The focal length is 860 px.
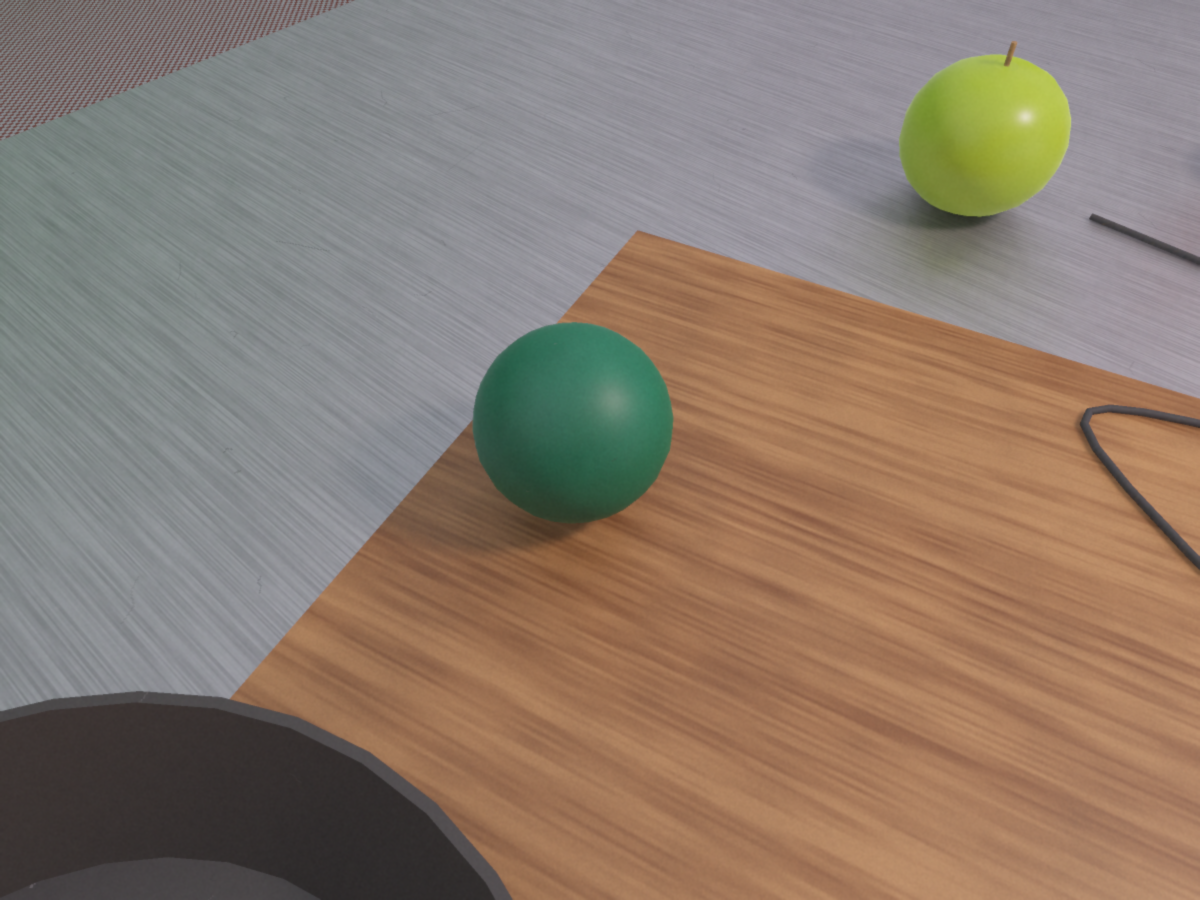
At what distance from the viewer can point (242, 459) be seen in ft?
1.066

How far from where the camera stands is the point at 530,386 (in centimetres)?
25.9

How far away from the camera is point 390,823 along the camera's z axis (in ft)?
0.660

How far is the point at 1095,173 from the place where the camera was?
1.471 feet

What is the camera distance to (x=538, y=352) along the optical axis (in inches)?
10.42

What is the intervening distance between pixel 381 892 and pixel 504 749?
0.052m

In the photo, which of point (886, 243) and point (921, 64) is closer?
point (886, 243)

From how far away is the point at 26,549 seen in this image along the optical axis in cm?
29.9

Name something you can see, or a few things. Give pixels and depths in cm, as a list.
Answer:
- ball (572, 422): 25.6 cm

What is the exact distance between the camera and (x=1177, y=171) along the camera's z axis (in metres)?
0.449

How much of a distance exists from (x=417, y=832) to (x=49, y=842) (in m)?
0.103

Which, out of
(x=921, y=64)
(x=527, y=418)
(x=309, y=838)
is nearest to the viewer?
(x=309, y=838)

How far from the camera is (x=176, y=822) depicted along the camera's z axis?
8.80 inches

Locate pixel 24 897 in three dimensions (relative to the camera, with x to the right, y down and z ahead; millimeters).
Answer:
(-147, 115, 221)

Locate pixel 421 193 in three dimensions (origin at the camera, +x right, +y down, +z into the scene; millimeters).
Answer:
(-92, -132, 443)

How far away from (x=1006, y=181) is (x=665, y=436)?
0.225 metres

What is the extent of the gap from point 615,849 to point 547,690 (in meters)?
0.050

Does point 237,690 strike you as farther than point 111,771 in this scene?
Yes
